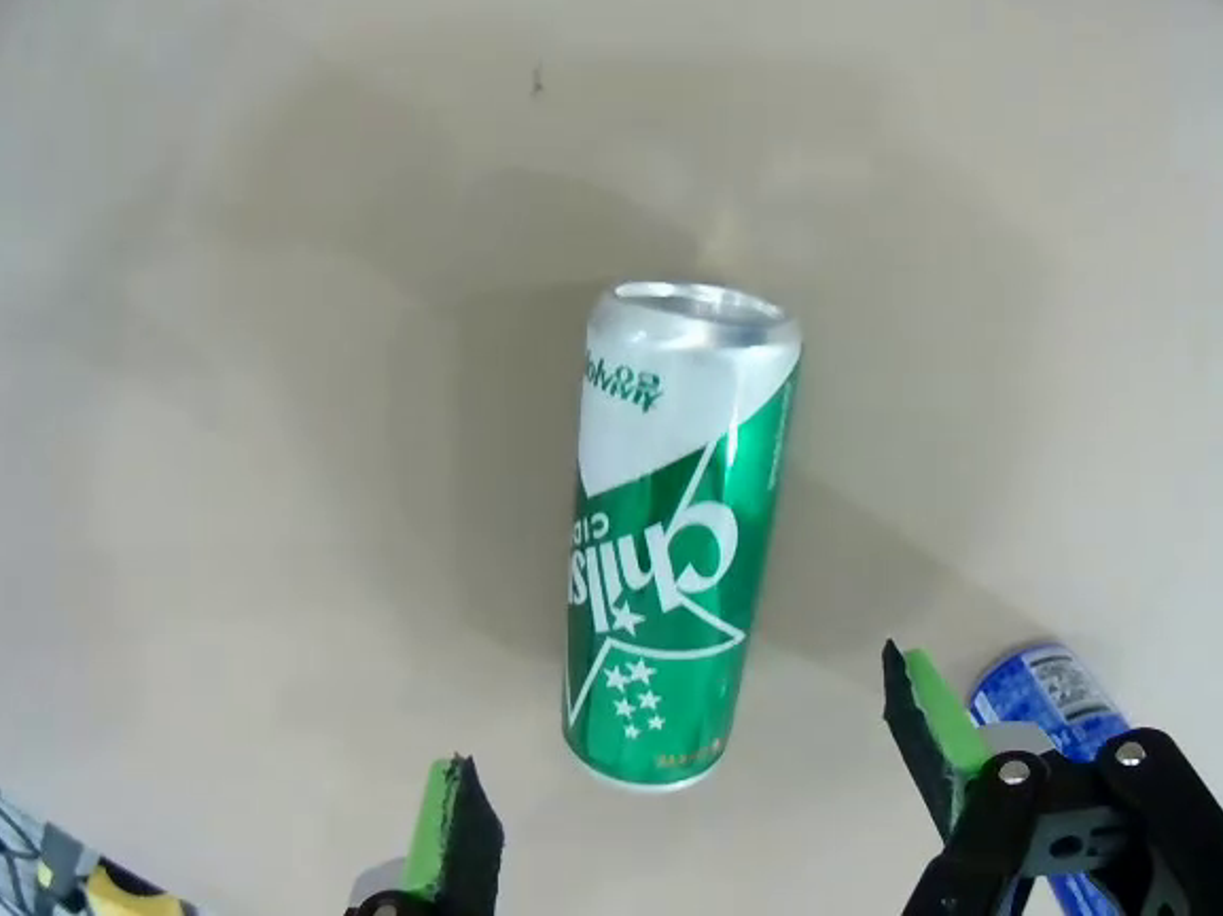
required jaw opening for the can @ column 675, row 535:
5.0 centimetres
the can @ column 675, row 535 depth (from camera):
17.7 centimetres
